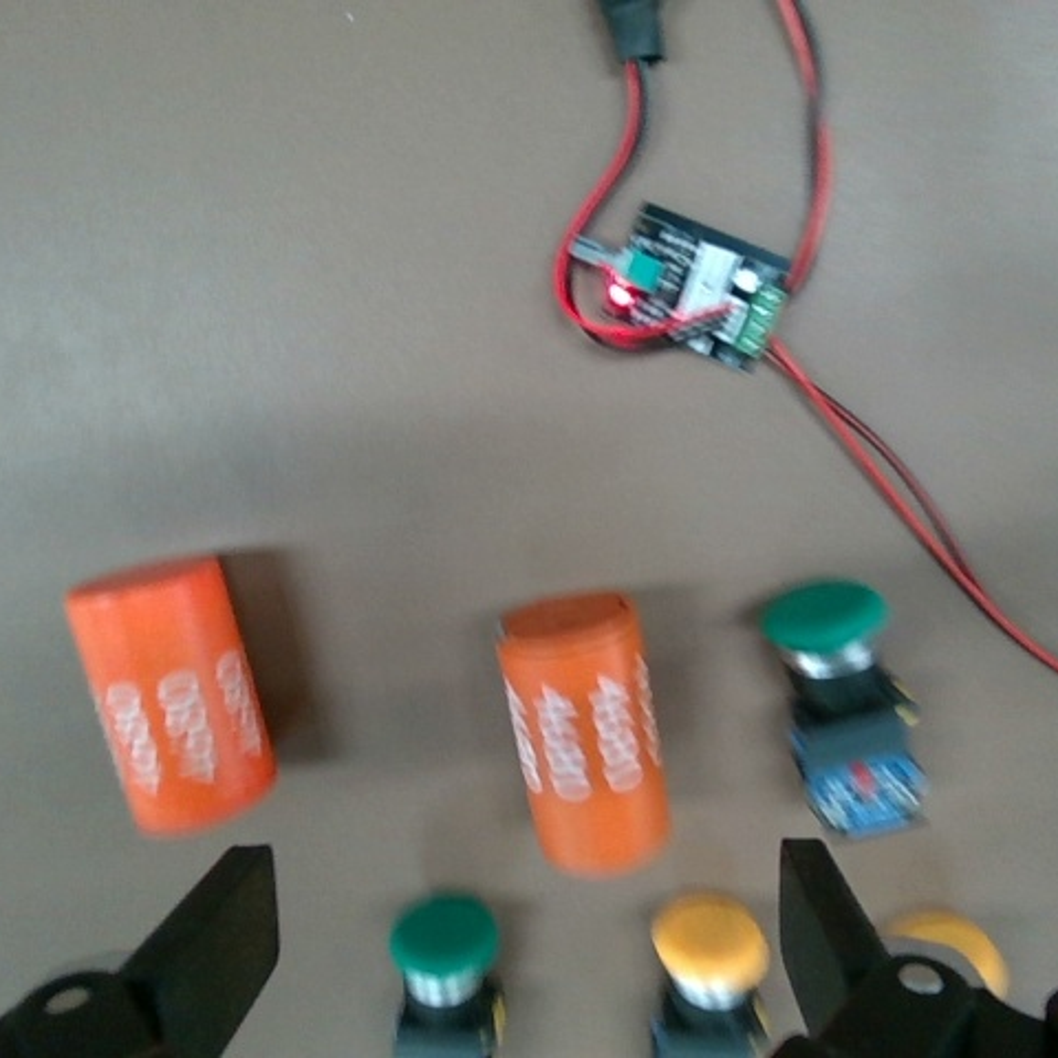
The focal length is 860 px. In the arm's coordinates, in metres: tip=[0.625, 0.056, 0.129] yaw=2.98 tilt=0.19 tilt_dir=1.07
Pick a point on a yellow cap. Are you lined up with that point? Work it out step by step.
Yellow cap: at (706, 944)
Where the gripper would land: (570, 667)
Gap right in the image: about 0.044 m
Gap up in the image: about -0.113 m
Image right, in the arm's axes = (cos(yaw), sin(yaw)) = (cos(2.98), sin(2.98)) = (-0.987, 0.161)
Image up, in the arm's axes = (-sin(yaw), cos(yaw)) = (-0.161, -0.987)
Move = gap right * image right + gap up * image up = 0.044 * (-0.987, 0.161) + (-0.113) * (-0.161, -0.987) = (-0.025, 0.119) m
Goal = tip + move = (0.625, 0.056) + (-0.025, 0.119) = (0.600, 0.175) m
Distance to move = sqrt((-0.025)^2 + 0.119^2) = 0.122 m
Lined up (within 0.02 m)? 0.122 >= 0.02, so no
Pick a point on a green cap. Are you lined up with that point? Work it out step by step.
Green cap: at (444, 944)
Where the gripper would land: (570, 667)
Gap right in the image: about -0.048 m
Gap up in the image: about -0.113 m
Image right, in the arm's axes = (cos(yaw), sin(yaw)) = (cos(2.98), sin(2.98)) = (-0.987, 0.161)
Image up, in the arm's axes = (-sin(yaw), cos(yaw)) = (-0.161, -0.987)
Move = gap right * image right + gap up * image up = -0.048 * (-0.987, 0.161) + (-0.113) * (-0.161, -0.987) = (0.066, 0.104) m
Goal = tip + move = (0.625, 0.056) + (0.066, 0.104) = (0.691, 0.160) m
Distance to move = sqrt(0.066^2 + 0.104^2) = 0.123 m
Lined up (within 0.02 m)? 0.123 >= 0.02, so no
